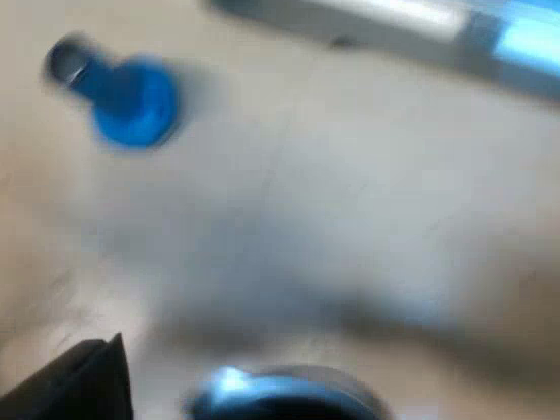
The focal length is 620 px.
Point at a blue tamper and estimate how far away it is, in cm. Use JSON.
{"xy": [127, 97], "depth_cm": 31.6}
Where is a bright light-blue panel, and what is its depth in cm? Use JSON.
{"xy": [558, 42], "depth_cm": 25.7}
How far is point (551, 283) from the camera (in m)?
0.299
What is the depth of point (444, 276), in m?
0.309
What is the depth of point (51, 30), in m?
0.370
